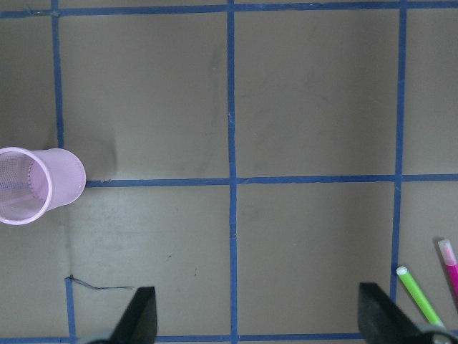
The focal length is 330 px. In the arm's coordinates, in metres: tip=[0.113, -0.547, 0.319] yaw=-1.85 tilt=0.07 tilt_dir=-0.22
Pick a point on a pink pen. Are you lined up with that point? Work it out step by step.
Pink pen: pixel (444, 244)
Spot straight below the gripper: (240, 203)
Gap right in the picture: about 0.296 m
Gap up in the picture: about -0.066 m
Picture right, in the arm's axes = (cos(yaw), sin(yaw)) = (cos(-1.85), sin(-1.85)) = (-0.276, -0.961)
Picture up, in the arm's axes = (-sin(yaw), cos(yaw)) = (0.961, -0.276)
Move = gap right * picture right + gap up * picture up = 0.296 * (-0.276, -0.961) + (-0.066) * (0.961, -0.276) = (-0.145, -0.266) m
Goal = tip + move = (0.113, -0.547) + (-0.145, -0.266) = (-0.032, -0.813) m
Length of the move = sqrt((-0.145)^2 + (-0.266)^2) = 0.303 m
Lined up (within 0.02 m)? 0.303 >= 0.02, so no
